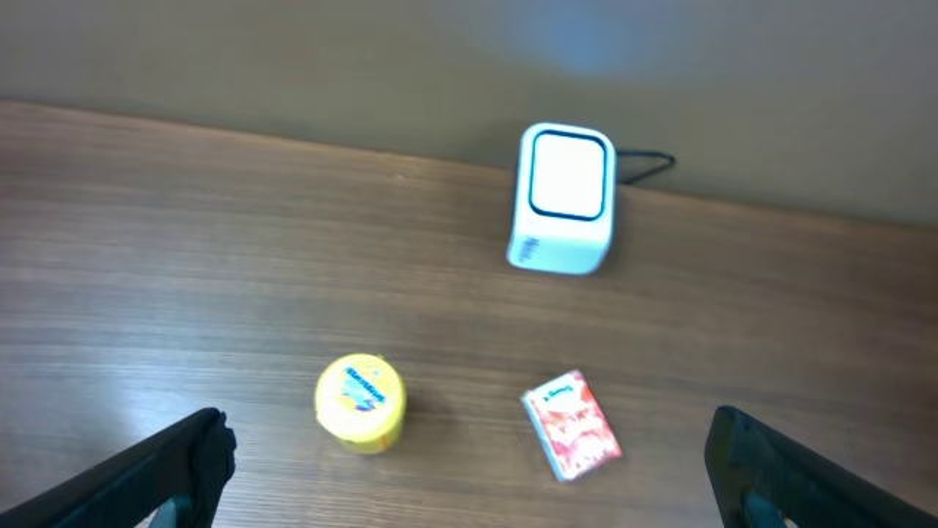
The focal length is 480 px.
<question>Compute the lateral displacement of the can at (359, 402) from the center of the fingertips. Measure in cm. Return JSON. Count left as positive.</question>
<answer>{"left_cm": 6.9}</answer>
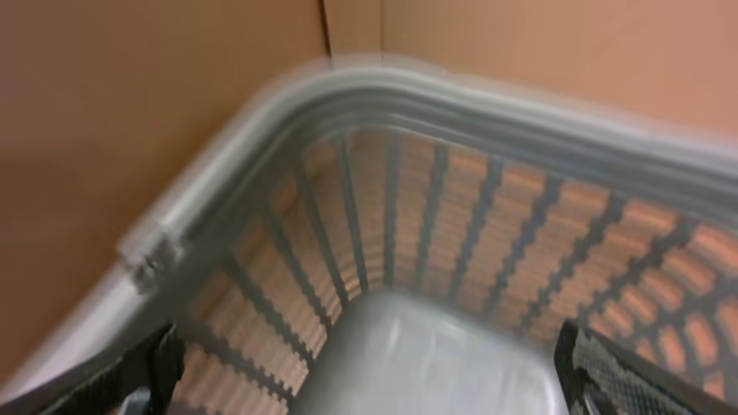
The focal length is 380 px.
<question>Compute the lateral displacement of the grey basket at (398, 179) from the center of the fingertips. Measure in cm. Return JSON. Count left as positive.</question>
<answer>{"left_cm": -2.1}</answer>
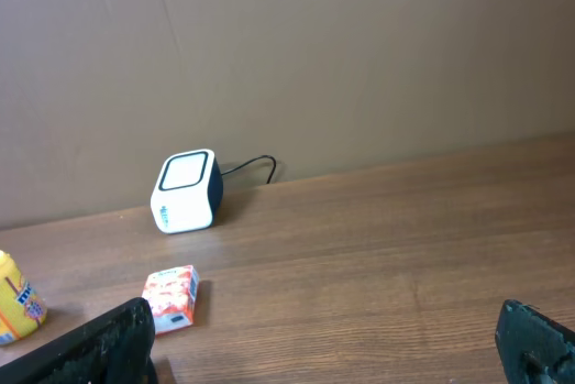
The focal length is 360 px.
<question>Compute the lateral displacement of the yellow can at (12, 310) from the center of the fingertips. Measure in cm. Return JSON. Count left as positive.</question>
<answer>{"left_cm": 33.6}</answer>
